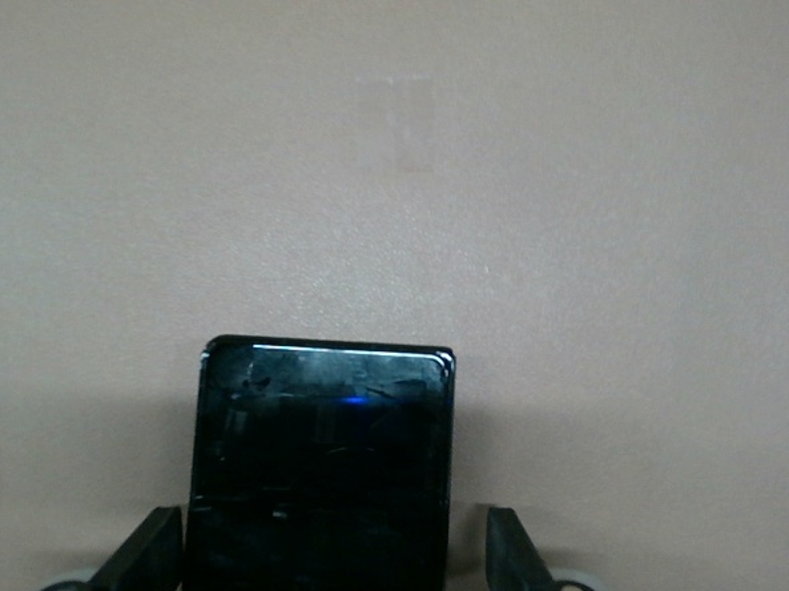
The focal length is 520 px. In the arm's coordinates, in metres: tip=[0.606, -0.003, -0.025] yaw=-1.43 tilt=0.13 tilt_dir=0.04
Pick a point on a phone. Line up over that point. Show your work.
Phone: pixel (317, 529)
Where the gripper would land: (335, 520)
Gap right in the image ≈ -0.003 m
Gap up in the image ≈ 0.008 m
Image right, in the arm's axes = (cos(yaw), sin(yaw)) = (cos(-1.43), sin(-1.43)) = (0.140, -0.990)
Image up, in the arm's axes = (-sin(yaw), cos(yaw)) = (0.990, 0.140)
Move = gap right · image right + gap up · image up = -0.003 · (0.140, -0.990) + 0.008 · (0.990, 0.140) = (0.007, 0.004) m
New position = tip + move = (0.606, -0.003) + (0.007, 0.004) = (0.613, 0.001) m
Distance to move = √(0.007² + 0.004²) = 0.008 m
Lined up before the move (within 0.02 m)? 0.008 < 0.02, so yes
